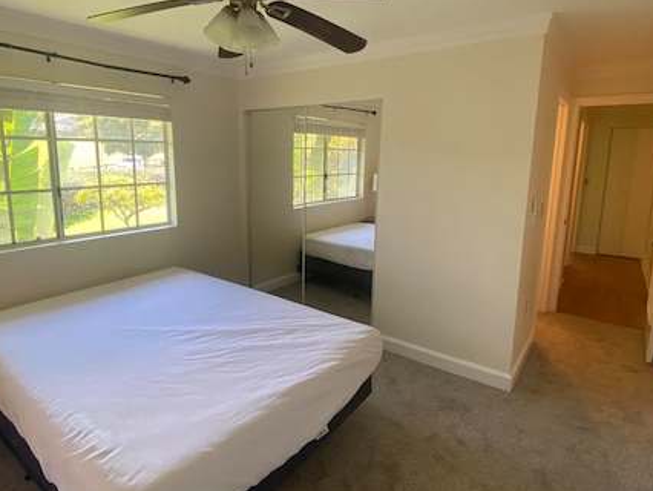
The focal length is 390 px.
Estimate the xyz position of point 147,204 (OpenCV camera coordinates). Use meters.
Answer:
(-1.53, -0.36, 3.26)

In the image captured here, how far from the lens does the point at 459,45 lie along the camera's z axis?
252 centimetres

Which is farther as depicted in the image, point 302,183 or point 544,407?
point 302,183

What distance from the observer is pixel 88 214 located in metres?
2.88

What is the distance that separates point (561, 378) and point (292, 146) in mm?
2783

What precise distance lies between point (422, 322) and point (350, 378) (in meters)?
1.19

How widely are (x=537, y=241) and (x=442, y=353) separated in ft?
3.68

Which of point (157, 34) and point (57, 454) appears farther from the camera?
point (157, 34)

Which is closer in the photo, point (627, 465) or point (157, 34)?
point (627, 465)

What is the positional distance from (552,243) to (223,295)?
10.1 feet

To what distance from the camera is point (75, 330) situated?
7.07 feet

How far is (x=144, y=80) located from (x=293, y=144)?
1344mm

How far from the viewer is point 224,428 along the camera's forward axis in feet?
4.75

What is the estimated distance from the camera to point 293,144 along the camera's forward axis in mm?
3577

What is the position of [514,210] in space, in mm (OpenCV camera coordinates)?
(1173, -232, 2538)

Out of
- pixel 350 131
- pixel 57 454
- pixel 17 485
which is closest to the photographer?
pixel 57 454

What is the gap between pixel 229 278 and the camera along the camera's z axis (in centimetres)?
407

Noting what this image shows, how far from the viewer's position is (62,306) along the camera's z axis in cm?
247

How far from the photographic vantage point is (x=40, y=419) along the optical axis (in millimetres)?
1522

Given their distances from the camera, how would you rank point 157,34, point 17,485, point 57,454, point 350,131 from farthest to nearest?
point 350,131, point 157,34, point 17,485, point 57,454

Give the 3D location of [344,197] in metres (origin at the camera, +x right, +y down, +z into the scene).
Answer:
(0.15, -0.45, 3.52)

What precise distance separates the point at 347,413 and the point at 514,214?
5.15ft

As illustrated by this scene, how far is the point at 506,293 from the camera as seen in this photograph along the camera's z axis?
2.67 m
